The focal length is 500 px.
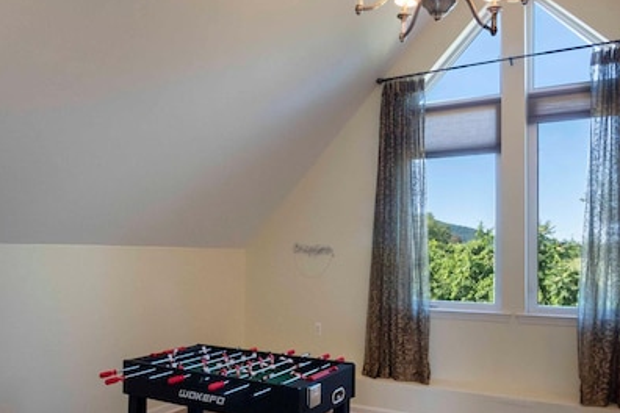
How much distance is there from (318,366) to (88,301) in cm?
195

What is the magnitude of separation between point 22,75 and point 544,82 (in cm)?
365

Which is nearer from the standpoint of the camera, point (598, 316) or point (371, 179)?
point (598, 316)

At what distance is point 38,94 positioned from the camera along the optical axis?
2.63m

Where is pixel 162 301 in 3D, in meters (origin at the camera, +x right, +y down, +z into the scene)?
(-1.27, 0.83, 4.38)

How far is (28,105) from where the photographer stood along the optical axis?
2.64 metres

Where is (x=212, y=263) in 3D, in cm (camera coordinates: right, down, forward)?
(-95, 58, 497)

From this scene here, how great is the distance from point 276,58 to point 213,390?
2.18 metres

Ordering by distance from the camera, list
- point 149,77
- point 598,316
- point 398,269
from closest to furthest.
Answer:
1. point 149,77
2. point 598,316
3. point 398,269

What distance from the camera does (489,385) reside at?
3932 millimetres

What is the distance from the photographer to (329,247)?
482cm

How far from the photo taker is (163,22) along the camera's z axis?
2.77 metres

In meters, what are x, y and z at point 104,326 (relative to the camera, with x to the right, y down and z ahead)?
(-1.58, 0.93, 3.90)

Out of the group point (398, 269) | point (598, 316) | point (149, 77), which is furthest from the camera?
point (398, 269)

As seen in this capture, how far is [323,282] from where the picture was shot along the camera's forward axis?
4827 millimetres

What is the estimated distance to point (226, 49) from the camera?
10.4 feet

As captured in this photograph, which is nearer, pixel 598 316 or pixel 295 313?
pixel 598 316

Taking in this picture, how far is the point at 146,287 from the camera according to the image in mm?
4256

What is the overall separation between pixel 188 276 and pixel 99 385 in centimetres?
122

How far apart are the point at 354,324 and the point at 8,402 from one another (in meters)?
2.71

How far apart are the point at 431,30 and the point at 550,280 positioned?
242 centimetres

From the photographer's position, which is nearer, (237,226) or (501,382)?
(501,382)

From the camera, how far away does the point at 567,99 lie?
3940 mm
